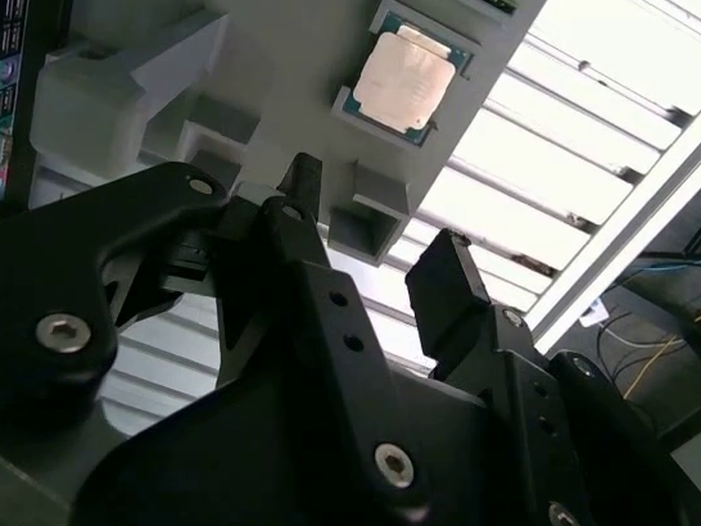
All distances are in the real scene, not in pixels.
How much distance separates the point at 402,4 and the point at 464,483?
22.8 centimetres

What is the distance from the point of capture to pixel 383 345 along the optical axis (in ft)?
1.273

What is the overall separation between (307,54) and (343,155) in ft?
0.198

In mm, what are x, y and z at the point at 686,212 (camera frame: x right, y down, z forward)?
(808, -123, 1222)

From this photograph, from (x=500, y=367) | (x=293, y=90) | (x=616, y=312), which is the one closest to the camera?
(x=500, y=367)

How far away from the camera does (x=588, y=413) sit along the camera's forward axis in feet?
0.337

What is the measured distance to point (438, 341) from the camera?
0.133 m

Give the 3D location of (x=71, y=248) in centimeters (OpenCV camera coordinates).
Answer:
(-4.2, -0.2, 7.6)

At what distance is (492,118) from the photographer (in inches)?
11.34

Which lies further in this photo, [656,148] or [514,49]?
[656,148]

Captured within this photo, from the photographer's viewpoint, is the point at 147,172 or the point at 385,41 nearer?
the point at 147,172

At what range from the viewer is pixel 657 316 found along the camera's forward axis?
4.535 feet

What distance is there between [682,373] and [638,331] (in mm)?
246

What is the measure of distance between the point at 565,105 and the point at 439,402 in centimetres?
25.0

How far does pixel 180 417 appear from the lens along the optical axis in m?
0.066

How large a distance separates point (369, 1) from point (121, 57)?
13.7cm

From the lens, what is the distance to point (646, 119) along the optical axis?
288mm

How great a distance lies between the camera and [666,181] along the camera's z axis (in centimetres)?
30.7

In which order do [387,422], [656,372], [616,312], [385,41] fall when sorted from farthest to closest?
[656,372] → [616,312] → [385,41] → [387,422]

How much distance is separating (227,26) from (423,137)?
11.9cm

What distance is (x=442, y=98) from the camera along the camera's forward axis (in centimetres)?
27.3

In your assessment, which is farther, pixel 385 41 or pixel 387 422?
pixel 385 41

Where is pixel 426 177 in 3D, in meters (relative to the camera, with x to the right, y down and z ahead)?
(0.046, -0.051, 0.303)
